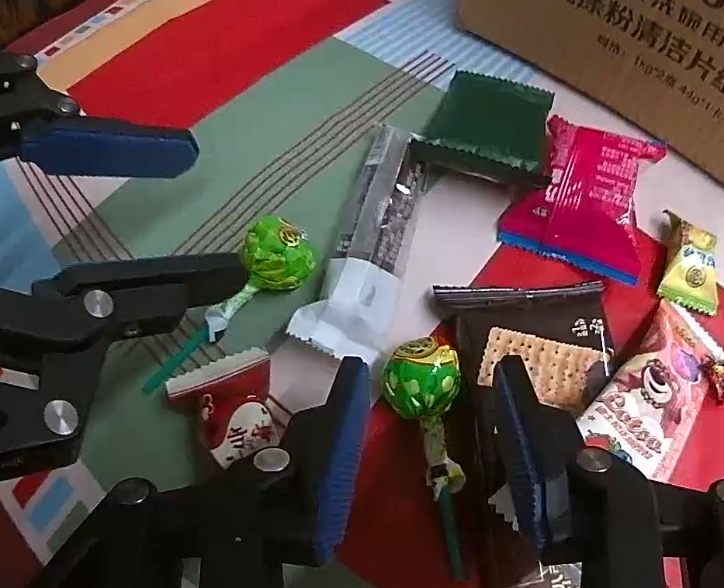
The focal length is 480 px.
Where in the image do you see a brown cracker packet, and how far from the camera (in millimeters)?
(541,351), 144 millimeters

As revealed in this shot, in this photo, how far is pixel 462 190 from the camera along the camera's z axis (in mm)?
194

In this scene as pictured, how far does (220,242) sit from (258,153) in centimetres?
4.8

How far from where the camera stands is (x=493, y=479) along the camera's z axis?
0.126 m

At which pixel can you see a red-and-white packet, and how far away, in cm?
[234,413], 13.5 cm

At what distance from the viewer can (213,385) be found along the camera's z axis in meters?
0.143

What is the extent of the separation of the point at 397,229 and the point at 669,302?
11.4cm

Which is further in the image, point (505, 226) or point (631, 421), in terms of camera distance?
point (505, 226)

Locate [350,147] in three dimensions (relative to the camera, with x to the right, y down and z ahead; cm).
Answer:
(-0.6, -6.4, 20.5)

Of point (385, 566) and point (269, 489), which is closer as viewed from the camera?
point (269, 489)

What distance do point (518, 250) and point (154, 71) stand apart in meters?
0.217

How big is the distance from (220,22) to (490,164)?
20.0 centimetres

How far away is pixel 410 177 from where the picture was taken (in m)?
0.180

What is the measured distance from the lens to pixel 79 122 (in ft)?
0.387

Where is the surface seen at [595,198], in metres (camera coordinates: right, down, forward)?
(0.086, -0.034, 0.160)

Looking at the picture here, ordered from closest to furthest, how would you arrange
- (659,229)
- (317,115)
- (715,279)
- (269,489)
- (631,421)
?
(269,489)
(631,421)
(715,279)
(659,229)
(317,115)

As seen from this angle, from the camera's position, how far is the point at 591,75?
0.206 m

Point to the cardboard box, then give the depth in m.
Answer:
(680, 17), 0.148 m

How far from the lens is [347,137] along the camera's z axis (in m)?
0.208

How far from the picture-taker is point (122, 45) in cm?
24.6
